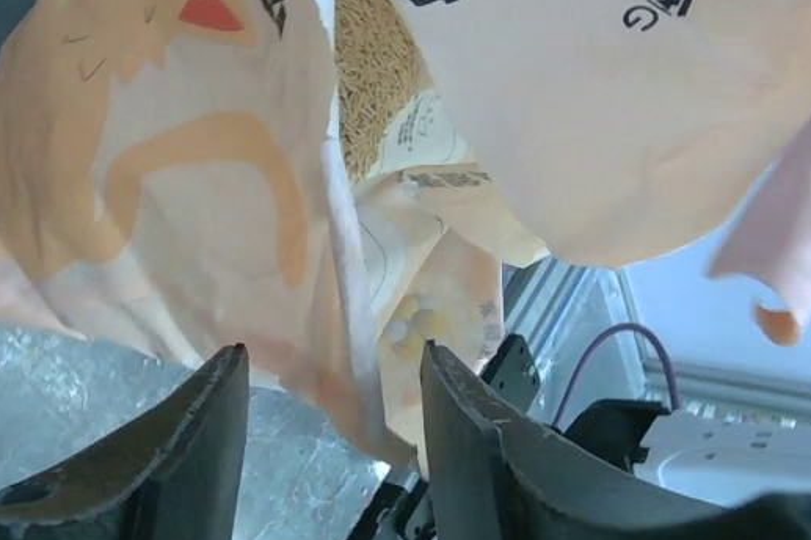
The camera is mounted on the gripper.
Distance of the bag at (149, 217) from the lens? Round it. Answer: 0.20 meters.
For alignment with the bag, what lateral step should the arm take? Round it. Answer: Left: 0.05 meters.
